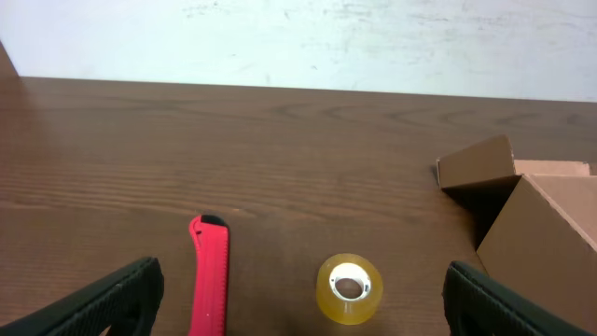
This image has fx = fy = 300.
The Euclidean distance from the gripper fingertips to the yellow tape roll is 16 centimeters.
Projected onto the approach axis, the distance from the fingertips to the red box cutter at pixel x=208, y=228 comes to 16 centimeters.
To grasp the red box cutter, the jaws have to slide left.
